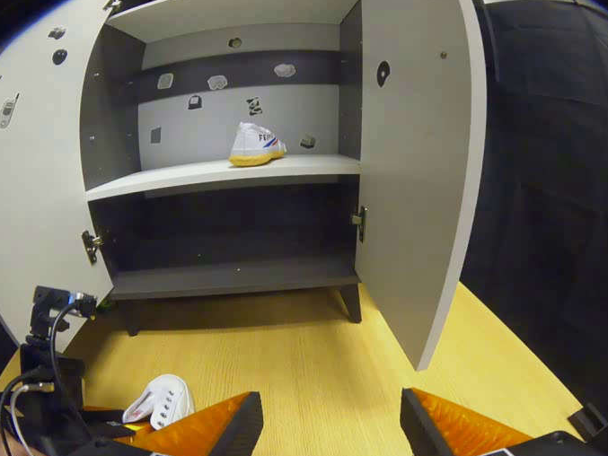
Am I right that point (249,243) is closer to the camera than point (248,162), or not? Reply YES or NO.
NO
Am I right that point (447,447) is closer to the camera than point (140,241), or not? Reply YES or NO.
YES
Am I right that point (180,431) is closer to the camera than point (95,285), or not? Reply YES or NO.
YES
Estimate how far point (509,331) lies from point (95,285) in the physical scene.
80.8cm
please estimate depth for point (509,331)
45.4cm
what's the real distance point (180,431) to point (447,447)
10.7cm
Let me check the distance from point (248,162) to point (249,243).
26.0cm
